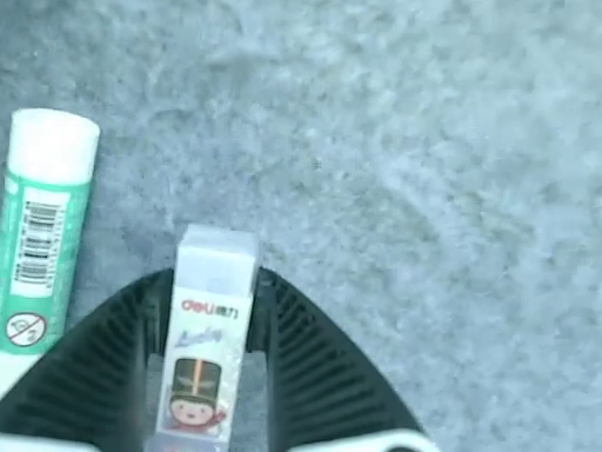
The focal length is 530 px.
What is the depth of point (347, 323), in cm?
14.8
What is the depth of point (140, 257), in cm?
14.4
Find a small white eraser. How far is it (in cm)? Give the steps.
Position in the image: (200, 341)
Edges: (166, 344), (242, 356)
Size in the image = √((242 - 166)² + (356 - 344)²) = 77 px
Actual size ≈ 1.7 cm
Distance = focal length × actual size / size in the image = 530 × 1.7 / 77 = 11.7 cm
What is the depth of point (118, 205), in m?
0.14
